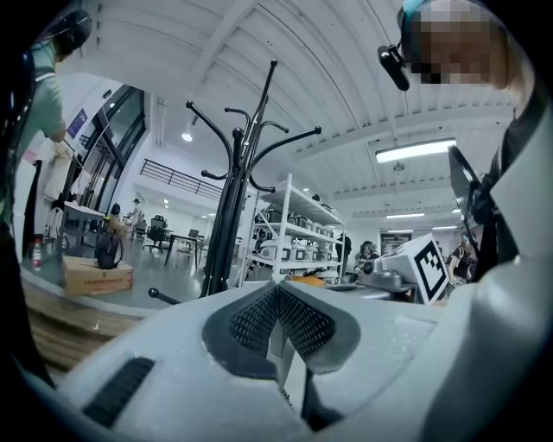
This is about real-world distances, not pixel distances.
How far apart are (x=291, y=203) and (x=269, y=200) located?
1.128ft

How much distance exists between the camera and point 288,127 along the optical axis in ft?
5.847

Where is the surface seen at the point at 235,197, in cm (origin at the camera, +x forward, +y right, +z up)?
(30.1, -9.8, 4.8)

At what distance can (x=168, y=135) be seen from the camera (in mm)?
4358

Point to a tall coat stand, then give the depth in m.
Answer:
(227, 224), 0.286 m

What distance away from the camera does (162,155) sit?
485.3 centimetres

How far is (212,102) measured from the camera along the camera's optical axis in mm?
1358

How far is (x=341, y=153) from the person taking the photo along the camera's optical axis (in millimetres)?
2118

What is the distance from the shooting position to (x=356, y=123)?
57.00 inches

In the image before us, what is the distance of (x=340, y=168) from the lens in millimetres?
2565

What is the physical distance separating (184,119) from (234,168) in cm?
599.8

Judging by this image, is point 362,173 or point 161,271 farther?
point 362,173

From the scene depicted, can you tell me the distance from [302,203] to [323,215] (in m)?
0.664

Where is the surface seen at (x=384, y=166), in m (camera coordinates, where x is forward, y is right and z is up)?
(2.101, 2.165, 1.038)

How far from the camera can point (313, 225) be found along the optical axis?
2167 millimetres

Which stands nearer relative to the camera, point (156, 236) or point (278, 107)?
point (278, 107)

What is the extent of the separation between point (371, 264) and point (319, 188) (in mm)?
3649

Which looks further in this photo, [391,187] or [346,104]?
[391,187]
